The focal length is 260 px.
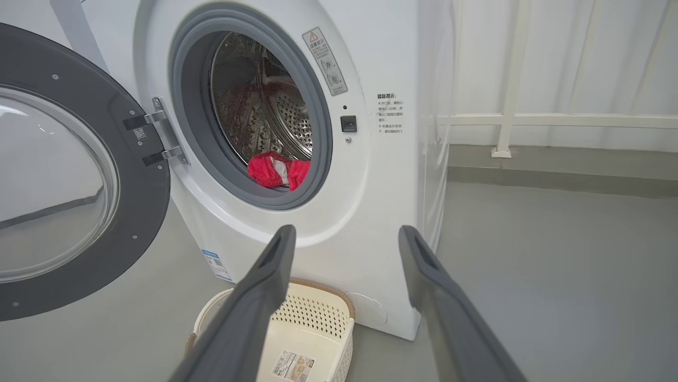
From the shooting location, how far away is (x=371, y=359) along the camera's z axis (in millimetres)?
511

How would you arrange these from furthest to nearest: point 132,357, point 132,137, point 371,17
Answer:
point 132,357 > point 132,137 > point 371,17

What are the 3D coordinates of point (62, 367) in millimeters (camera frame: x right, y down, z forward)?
(-646, 399, 557)

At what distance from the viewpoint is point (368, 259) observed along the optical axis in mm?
435

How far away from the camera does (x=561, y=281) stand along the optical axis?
60.1cm

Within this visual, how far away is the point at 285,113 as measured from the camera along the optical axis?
704 mm

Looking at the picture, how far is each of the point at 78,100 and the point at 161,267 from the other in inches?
24.99

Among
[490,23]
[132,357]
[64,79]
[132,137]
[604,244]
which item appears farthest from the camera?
[490,23]

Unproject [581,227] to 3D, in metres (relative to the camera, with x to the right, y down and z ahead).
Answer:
(0.717, 0.095, 0.746)

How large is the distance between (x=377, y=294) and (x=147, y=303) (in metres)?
0.67

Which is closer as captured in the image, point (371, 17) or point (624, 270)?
point (371, 17)

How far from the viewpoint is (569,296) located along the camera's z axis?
0.56 meters

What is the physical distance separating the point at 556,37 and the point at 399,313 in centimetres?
97.1

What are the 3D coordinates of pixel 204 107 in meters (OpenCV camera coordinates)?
(-0.265, -0.170, 0.500)

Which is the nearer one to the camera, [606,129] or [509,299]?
[509,299]

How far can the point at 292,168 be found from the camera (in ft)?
1.70

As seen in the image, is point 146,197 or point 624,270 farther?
point 624,270

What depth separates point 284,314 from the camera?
568 mm

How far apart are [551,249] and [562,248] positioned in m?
0.03

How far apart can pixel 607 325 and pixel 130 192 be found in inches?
37.93

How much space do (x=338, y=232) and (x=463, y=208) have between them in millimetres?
638

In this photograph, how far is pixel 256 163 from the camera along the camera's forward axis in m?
0.54

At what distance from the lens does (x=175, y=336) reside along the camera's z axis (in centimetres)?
61.1
